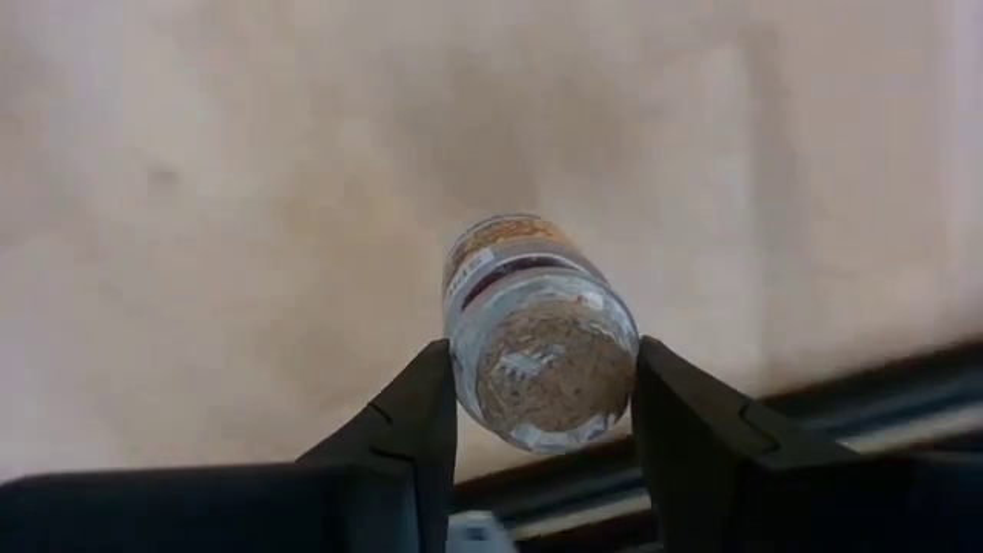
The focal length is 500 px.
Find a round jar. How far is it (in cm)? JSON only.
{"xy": [541, 331], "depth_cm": 9.4}
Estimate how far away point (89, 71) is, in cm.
16.9
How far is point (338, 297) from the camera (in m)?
0.21
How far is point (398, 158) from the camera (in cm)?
18.2
